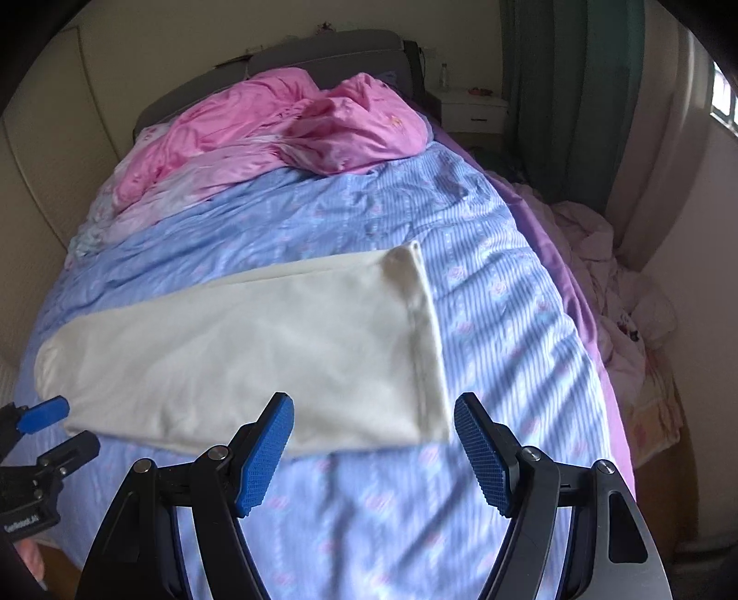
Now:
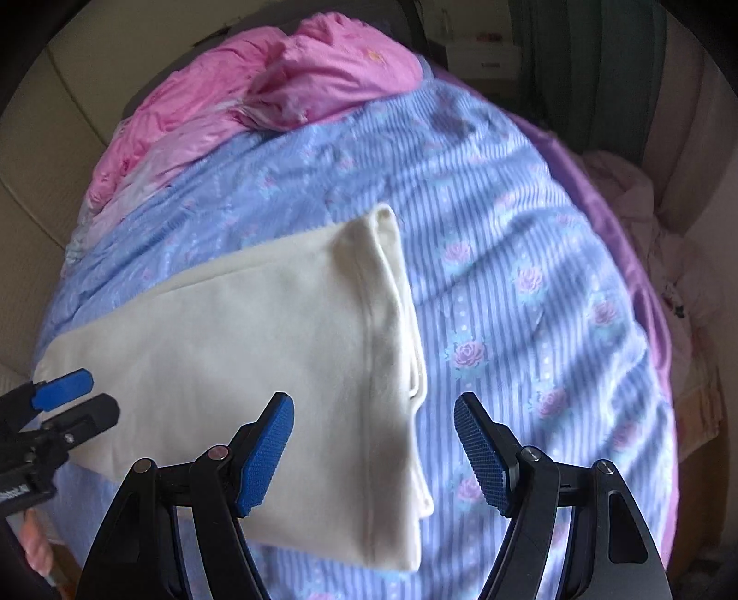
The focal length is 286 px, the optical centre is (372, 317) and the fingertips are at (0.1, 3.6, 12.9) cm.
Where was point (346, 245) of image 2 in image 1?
[394, 262]
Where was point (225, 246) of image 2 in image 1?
[283, 256]
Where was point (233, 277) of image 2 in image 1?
[303, 277]
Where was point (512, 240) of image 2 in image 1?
[488, 266]
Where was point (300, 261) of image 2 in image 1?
[361, 269]
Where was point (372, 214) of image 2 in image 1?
[410, 245]
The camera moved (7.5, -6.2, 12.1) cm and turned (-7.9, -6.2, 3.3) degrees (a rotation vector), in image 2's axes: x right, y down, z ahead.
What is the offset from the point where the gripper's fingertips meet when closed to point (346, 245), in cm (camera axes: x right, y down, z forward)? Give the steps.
Match in image 1: (394, 262)
Lens distortion: small
With the camera's turn undone = (394, 262) rotated by (7.9, 6.2, -3.3) degrees = (422, 216)
Shift in x = 422 - 346 = 76 px
Pixels from centre = 422 - 372 = 50 px
Depth = (focal length · move right - pixels from centre · move ahead) / shift = (286 · 7.5 - 50 · 12.1) / 76 = (2145 - 605) / 76 = 1540 / 76 = 20.3 cm
Right of the camera ≈ -1.9 cm
Down from the camera ≈ -5.3 cm
From the fingertips = (right, down, depth) - fingertips = (-1.9, -5.3, 20.3) - (0.1, 3.6, 12.9) = (-2.0, -8.9, 7.4) cm
Is that point where the fingertips would close? no
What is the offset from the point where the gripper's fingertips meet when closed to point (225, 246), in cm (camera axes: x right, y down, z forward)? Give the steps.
Match in image 1: (283, 256)
Lens distortion: too large to triangulate
Estimated depth ≈ 29.3 cm
Right of the camera ≈ -17.0 cm
Down from the camera ≈ -8.3 cm
From the fingertips = (right, down, depth) - fingertips = (-17.0, -8.3, 29.3) - (0.1, 3.6, 12.9) = (-17.1, -11.9, 16.4) cm
Is that point where the fingertips would close? no
